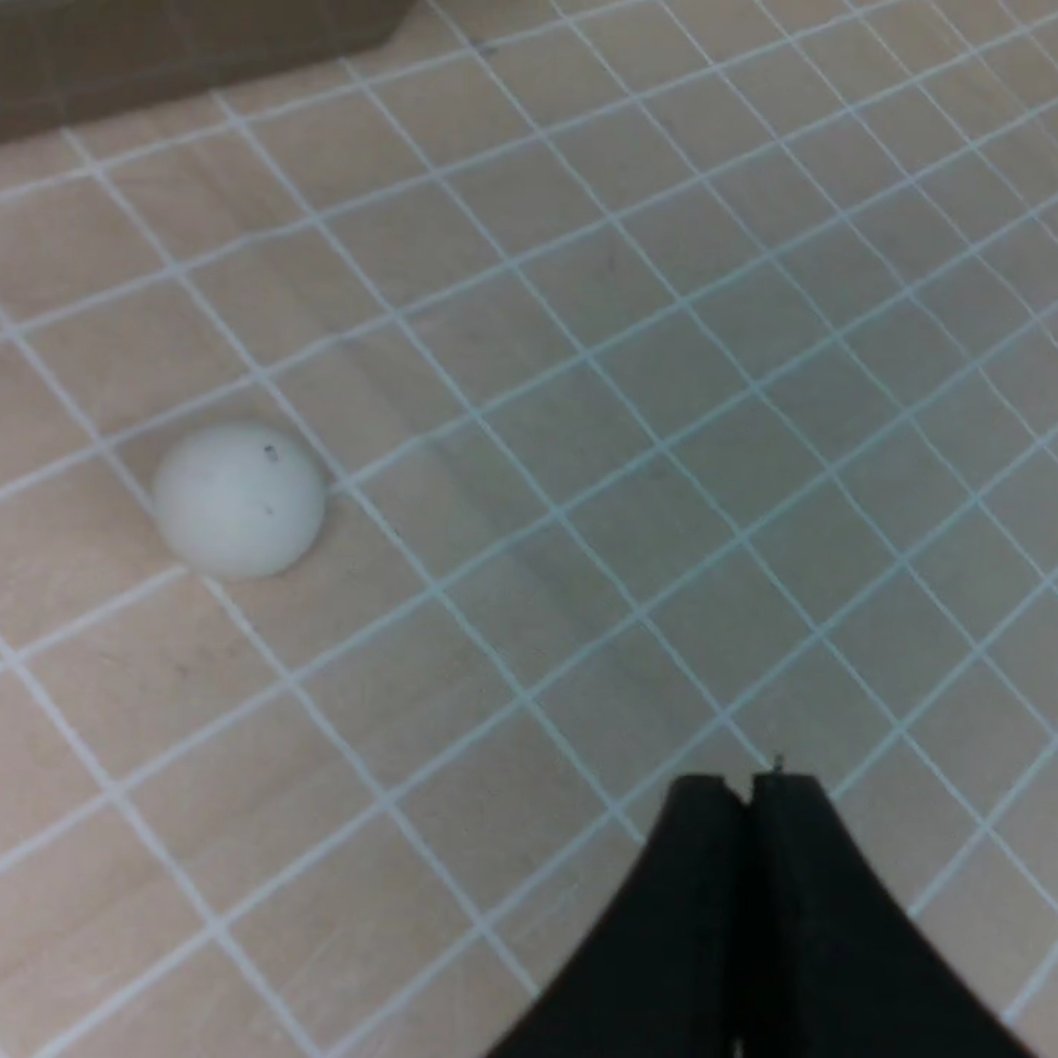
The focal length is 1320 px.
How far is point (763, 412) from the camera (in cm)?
44.3
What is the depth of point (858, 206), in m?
0.518
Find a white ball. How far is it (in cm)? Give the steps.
Pixel: (235, 479)
Endpoints: (238, 422), (238, 578)
Size in the image = 578 - 422 = 156 px
Physical size ≈ 3.7 cm
Distance from the camera = focal length · physical size / size in the image = 1320 · 3.7 / 156 = 31.3 cm
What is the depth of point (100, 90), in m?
0.362
